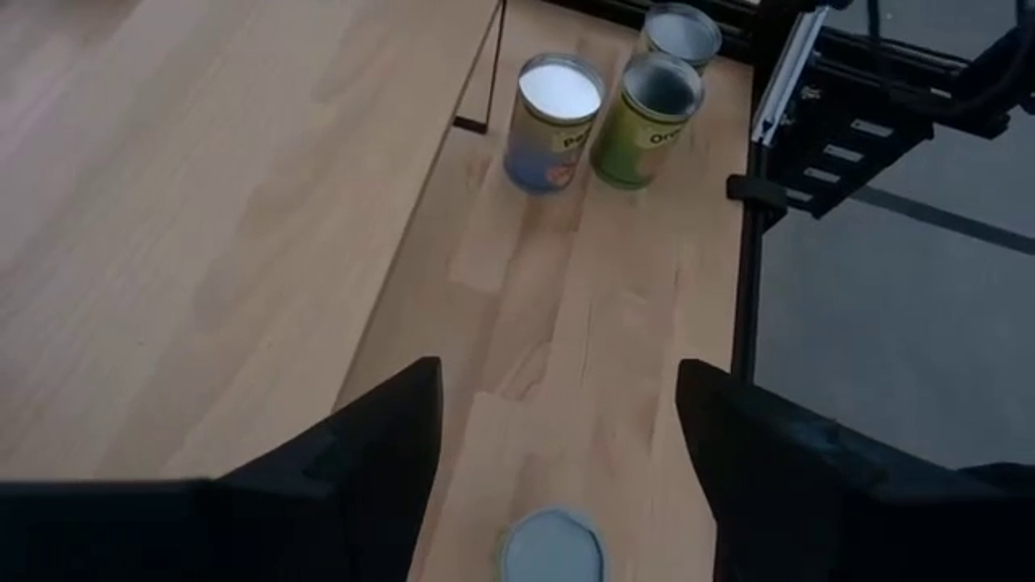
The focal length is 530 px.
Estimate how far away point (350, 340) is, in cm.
24.6
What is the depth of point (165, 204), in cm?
25.8
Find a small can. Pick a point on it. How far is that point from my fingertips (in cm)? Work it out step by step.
Where the fingertips would meet: pixel (569, 387), depth ~ 11.0 cm
Small can: pixel (550, 552), depth ~ 31.3 cm
Ahead = object depth - fingertip depth = 31.3 - 11.0 = 20.3 cm
Right of the fingertips ~ 0.8 cm
Down from the fingertips ~ 13.5 cm
Total distance = sqrt(ahead**2 + right**2 + down**2) = sqrt(20.3**2 + 0.8**2 + 13.5**2) = 24.4 cm
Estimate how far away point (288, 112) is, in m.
0.29
